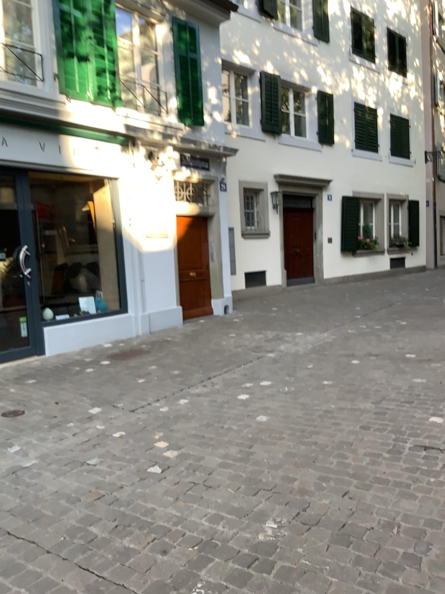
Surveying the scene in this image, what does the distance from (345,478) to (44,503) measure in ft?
5.41

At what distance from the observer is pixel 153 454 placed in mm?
3256

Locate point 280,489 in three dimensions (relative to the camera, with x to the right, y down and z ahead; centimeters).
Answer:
(32, 106, 266)

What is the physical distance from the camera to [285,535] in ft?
7.29

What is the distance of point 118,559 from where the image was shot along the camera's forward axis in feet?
7.09

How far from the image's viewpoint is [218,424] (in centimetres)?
377

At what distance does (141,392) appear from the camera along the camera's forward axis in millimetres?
4855

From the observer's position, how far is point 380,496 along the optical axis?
98.4 inches

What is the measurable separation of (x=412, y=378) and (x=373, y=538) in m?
2.58

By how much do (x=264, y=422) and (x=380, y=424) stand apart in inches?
32.7

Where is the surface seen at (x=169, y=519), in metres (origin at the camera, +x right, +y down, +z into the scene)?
(-0.26, 1.12, 2.43)

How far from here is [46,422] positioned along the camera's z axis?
13.4 ft

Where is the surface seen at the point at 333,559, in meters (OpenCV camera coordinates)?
(0.46, 1.10, 2.03)

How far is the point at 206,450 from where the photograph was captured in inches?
129

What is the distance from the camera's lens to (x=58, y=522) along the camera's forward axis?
8.18 ft
